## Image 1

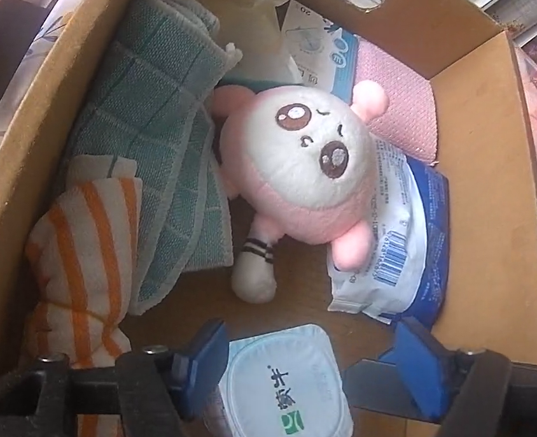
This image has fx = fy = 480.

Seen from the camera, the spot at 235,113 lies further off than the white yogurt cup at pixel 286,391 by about 2.6 in.
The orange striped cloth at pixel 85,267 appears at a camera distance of 7.2 in.
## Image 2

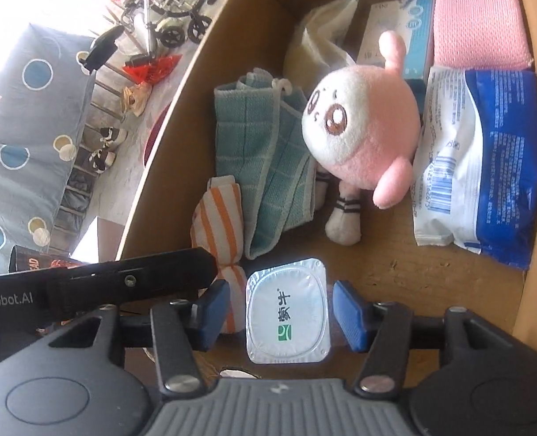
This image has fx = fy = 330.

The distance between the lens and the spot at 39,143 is 70.0 in.
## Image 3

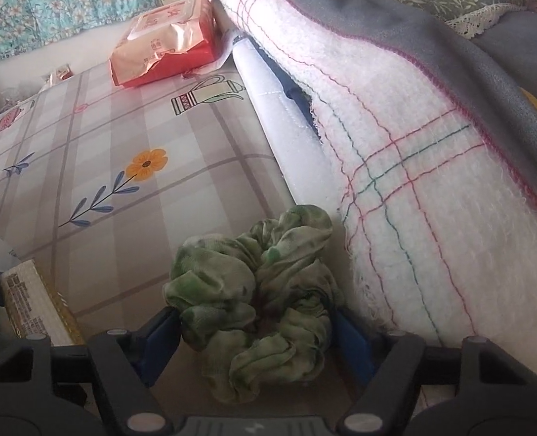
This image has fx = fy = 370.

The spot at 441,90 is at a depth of 5.9 in.
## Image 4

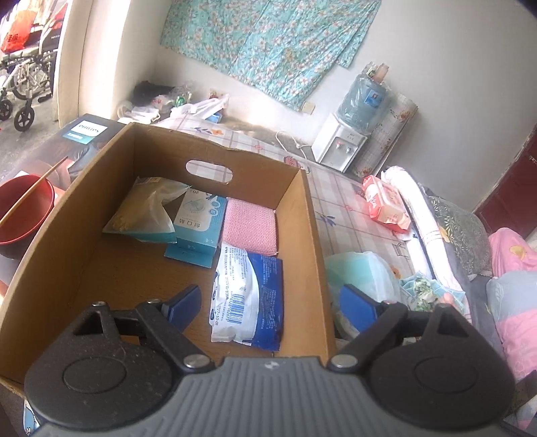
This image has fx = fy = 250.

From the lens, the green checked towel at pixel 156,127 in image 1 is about 9.2 in away.
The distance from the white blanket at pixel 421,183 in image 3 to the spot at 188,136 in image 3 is 7.9 in.
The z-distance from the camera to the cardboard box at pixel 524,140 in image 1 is 11.9 in.
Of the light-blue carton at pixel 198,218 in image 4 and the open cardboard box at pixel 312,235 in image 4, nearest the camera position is the open cardboard box.
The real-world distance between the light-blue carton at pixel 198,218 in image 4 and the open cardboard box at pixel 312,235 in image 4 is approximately 6.9 in.
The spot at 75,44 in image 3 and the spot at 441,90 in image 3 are 73.8 in apart.
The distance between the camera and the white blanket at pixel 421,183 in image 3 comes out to 5.3 in.
